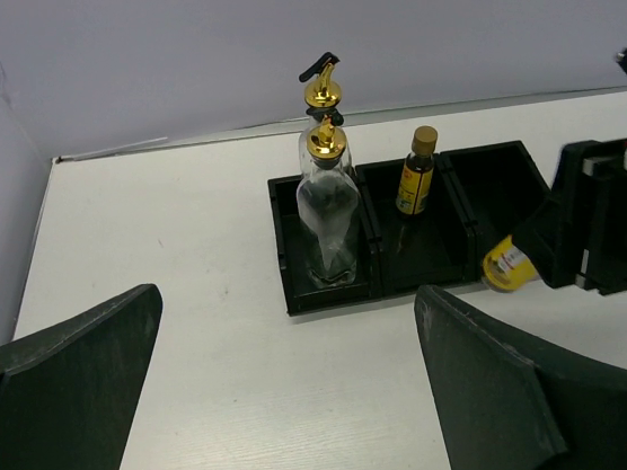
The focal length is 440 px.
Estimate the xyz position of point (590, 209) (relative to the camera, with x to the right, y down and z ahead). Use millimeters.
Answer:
(172, -16, 275)

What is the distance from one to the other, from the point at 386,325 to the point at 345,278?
0.263ft

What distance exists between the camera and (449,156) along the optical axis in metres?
0.62

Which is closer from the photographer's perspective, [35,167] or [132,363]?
[132,363]

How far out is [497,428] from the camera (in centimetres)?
8.8

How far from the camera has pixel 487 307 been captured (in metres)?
0.57

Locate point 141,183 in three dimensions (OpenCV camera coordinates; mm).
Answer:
(-281, -85, 715)

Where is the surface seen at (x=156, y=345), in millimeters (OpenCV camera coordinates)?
(-202, 142, 559)

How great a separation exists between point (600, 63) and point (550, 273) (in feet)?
2.13

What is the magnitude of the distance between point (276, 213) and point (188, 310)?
0.578ft

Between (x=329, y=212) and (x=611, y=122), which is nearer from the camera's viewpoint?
(x=329, y=212)

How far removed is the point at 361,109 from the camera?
0.80 meters

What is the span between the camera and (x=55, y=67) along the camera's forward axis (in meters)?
0.64

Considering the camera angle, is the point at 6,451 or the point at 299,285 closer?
the point at 6,451

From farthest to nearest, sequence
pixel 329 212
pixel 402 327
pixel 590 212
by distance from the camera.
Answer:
1. pixel 402 327
2. pixel 329 212
3. pixel 590 212

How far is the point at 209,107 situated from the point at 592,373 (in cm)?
74.7

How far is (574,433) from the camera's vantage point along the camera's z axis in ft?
0.21

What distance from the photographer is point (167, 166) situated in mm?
733

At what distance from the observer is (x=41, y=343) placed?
0.09 meters

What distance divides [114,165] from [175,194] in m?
0.14

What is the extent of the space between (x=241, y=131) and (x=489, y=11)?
0.44 metres

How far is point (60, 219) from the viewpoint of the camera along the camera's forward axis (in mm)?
679

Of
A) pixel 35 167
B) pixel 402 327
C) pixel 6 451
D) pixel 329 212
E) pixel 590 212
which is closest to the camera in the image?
pixel 6 451
